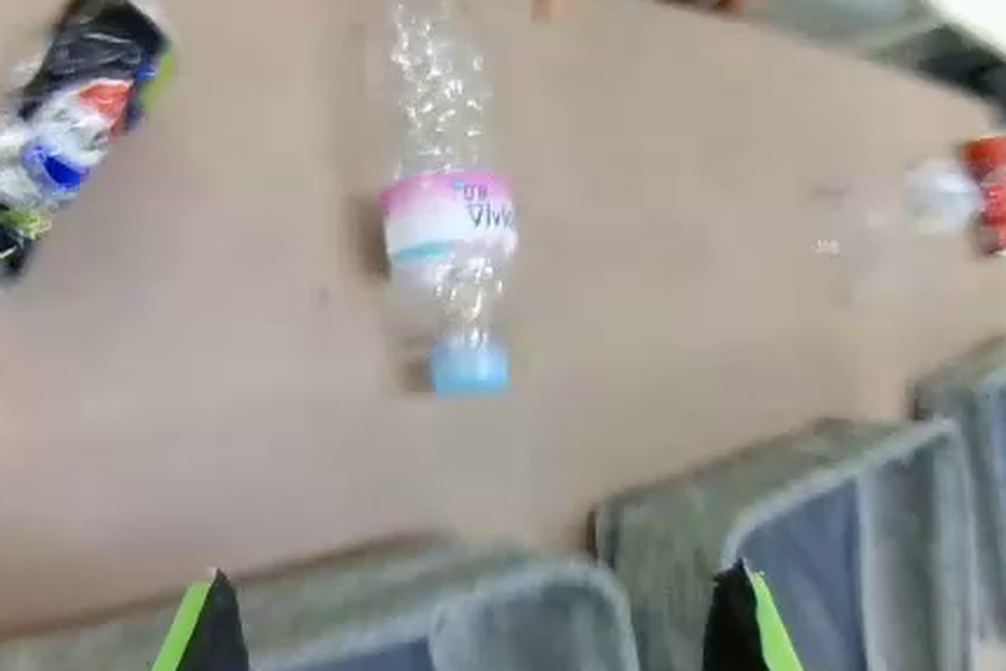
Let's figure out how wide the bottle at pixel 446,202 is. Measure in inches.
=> 2.1 in
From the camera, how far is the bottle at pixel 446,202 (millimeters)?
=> 330 mm
